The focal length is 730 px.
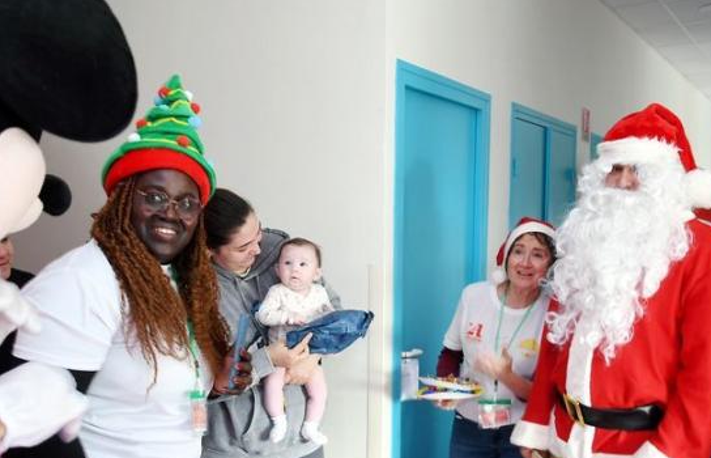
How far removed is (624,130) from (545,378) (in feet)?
2.65

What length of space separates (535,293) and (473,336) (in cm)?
27

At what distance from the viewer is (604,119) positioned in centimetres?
519

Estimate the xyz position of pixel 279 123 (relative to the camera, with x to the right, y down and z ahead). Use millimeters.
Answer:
(-321, -442, 3076)

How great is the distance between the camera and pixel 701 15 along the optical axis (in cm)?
542

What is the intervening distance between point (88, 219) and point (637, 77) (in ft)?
14.8

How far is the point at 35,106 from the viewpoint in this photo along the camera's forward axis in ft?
2.81

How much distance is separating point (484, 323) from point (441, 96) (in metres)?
1.13

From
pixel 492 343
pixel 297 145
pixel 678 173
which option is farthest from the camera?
pixel 297 145

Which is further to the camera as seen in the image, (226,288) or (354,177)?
(354,177)

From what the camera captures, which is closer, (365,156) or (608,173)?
(608,173)

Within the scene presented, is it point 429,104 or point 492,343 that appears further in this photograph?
point 429,104

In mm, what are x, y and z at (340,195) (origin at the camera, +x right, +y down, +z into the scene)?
(-61, -135, 2960)

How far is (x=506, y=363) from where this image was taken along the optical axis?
2.37 metres

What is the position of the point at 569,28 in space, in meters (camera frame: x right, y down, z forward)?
(1.34, -1.26, 4.58)

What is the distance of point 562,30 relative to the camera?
14.7 ft

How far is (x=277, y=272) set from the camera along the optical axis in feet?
7.95

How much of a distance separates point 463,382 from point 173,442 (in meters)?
1.27

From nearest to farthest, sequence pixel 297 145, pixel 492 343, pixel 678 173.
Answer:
pixel 678 173
pixel 492 343
pixel 297 145

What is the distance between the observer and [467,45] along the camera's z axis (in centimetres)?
341

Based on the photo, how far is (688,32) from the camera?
5.89 meters

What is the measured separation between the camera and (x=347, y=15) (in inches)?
115

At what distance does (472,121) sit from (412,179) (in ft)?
1.99
